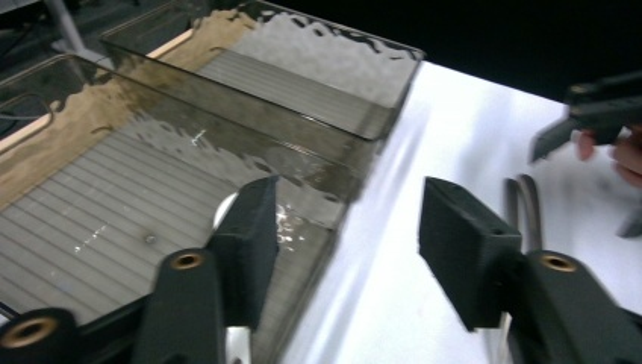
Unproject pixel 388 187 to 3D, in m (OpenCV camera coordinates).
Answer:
(0.062, 0.005, 0.306)

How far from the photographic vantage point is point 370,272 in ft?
0.825

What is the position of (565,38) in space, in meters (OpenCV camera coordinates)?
(0.427, -0.251, 0.570)

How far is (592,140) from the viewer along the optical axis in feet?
0.868

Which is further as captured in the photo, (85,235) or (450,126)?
(450,126)

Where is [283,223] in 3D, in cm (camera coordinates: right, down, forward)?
(-3.1, 3.4, 27.0)

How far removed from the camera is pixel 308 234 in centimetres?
26.6

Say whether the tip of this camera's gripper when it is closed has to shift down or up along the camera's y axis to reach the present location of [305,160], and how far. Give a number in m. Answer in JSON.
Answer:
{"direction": "up", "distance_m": 0.023}

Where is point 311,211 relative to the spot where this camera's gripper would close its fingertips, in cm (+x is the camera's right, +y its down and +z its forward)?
(-1.8, 1.6, 15.1)

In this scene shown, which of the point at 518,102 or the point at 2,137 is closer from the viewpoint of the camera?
the point at 2,137

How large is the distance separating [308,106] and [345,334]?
0.789ft

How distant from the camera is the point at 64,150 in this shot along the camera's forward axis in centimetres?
28.6

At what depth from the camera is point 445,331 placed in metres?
0.230

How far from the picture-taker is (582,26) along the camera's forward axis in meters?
0.551

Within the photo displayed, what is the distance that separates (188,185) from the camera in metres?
0.284

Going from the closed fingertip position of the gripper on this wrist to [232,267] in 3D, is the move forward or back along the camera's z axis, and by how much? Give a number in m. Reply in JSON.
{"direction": "back", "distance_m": 0.043}

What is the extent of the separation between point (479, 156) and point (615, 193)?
139 mm

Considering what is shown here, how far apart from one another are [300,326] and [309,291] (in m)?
0.024

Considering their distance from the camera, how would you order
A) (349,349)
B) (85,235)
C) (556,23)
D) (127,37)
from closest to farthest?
(349,349)
(85,235)
(127,37)
(556,23)

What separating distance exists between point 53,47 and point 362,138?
2024 millimetres

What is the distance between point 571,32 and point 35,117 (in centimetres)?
75.4

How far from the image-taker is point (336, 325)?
0.736 ft

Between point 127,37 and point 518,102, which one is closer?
point 127,37

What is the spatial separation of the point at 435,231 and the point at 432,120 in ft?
1.023

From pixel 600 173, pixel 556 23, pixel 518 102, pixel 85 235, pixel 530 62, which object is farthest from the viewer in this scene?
pixel 530 62

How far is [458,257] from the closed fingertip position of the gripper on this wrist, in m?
0.043

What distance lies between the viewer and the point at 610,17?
1.741 feet
